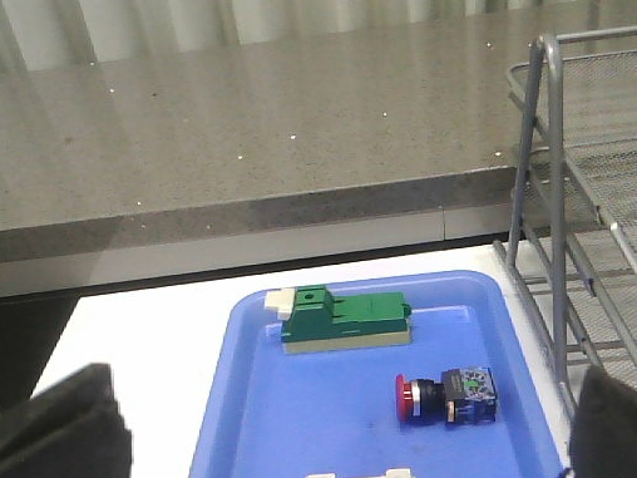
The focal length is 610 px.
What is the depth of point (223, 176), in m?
0.691
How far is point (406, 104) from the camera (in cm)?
80.5
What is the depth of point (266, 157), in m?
0.718
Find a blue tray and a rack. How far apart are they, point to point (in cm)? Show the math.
Blue tray: pixel (287, 417), depth ≈ 51.0 cm
Rack: pixel (636, 197), depth ≈ 43.9 cm
Difference in the image plane ≈ 30.8 cm
Depth difference = 51.0 - 43.9 = 7.1 cm
Total distance = sqrt(difference in the image plane^2 + depth difference^2) = sqrt(30.8^2 + 7.1^2) = 31.6 cm
